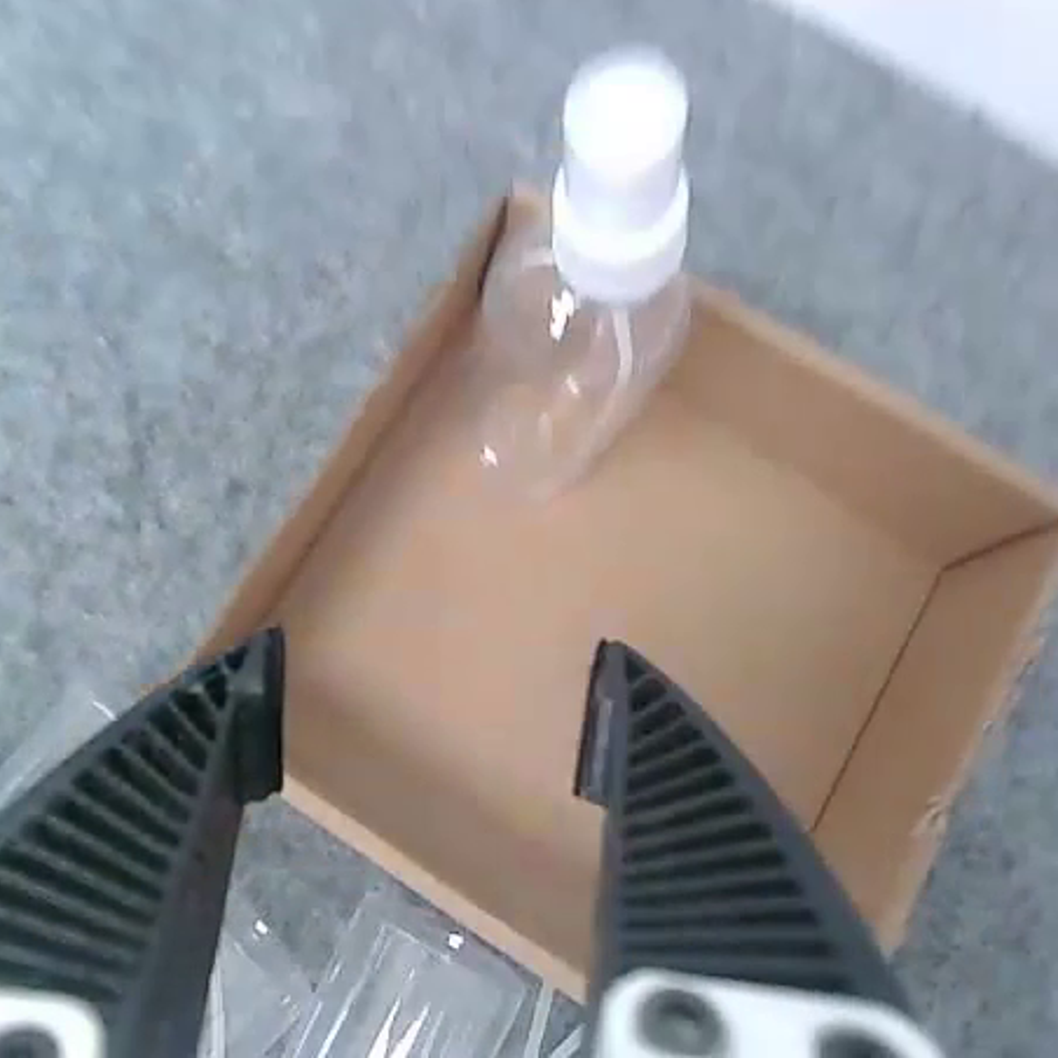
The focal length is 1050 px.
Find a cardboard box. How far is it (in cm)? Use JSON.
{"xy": [820, 555], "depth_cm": 28.4}
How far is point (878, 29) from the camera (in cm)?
32.1
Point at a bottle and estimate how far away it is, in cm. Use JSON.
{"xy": [616, 256], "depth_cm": 18.9}
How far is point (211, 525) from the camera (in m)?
0.29
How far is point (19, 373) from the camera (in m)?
0.29
